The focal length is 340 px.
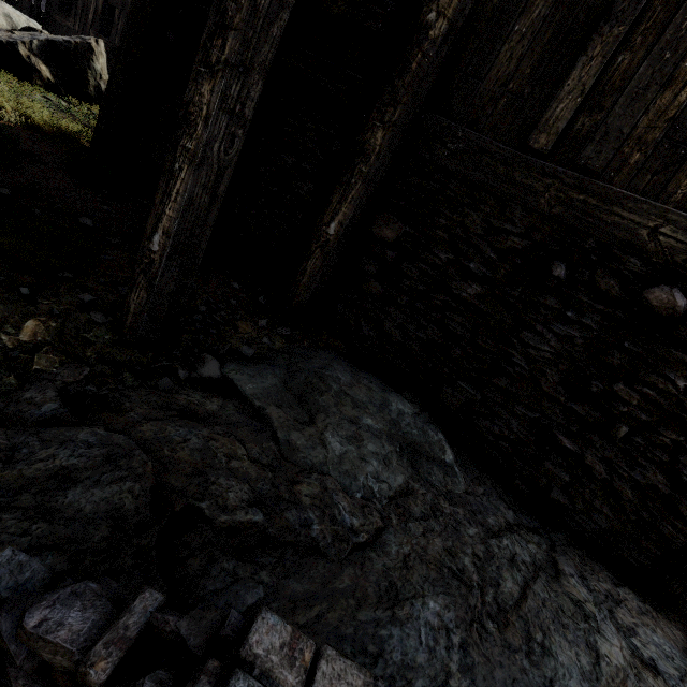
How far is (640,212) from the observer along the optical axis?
3.03m

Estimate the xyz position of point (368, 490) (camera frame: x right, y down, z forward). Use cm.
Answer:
(20, 116, 271)

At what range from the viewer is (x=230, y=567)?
1.89 m

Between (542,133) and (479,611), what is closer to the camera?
(479,611)

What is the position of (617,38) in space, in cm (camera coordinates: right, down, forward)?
(235, -262, 295)

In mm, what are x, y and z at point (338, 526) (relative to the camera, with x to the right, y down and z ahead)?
(-31, 1185, 2225)

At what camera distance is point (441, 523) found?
283cm

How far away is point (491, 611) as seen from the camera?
2340mm

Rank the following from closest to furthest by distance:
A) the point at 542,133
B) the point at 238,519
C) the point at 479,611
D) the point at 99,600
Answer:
the point at 99,600, the point at 238,519, the point at 479,611, the point at 542,133

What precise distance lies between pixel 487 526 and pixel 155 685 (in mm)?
2869

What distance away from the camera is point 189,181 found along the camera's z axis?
242 cm

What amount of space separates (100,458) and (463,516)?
2.79 meters

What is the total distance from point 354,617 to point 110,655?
133 cm

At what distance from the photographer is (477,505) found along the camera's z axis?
10.7 ft

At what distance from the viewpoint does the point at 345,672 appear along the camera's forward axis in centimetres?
101

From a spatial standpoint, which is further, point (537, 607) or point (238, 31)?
point (537, 607)

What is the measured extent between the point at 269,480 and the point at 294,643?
1371 mm

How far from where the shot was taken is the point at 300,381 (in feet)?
11.2

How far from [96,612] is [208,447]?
130 cm

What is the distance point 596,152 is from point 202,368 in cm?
407

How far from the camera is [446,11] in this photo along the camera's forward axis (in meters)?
3.31

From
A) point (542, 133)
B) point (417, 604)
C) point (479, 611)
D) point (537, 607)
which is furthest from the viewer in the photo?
point (542, 133)

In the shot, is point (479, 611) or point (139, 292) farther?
point (139, 292)
